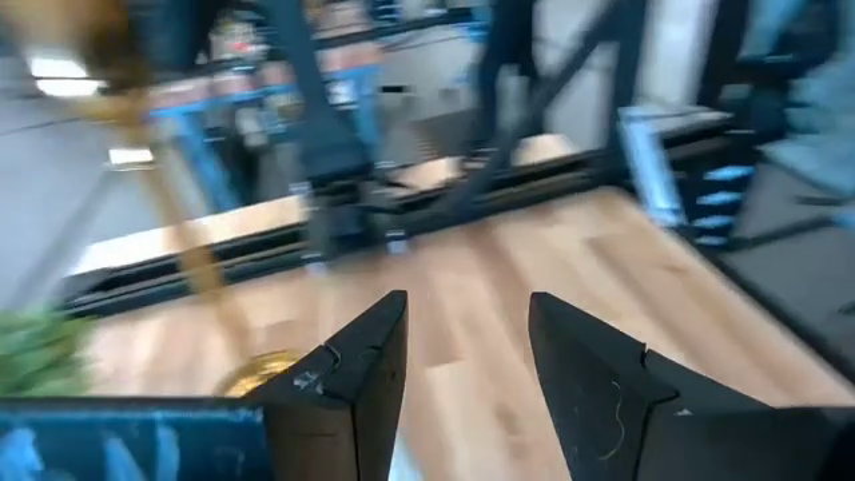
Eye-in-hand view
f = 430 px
the small green plant at (43, 338) forward separation from the fingertips along the tool axis:
198 mm
lateral correction for the small green plant at (43, 338):
left 320 mm
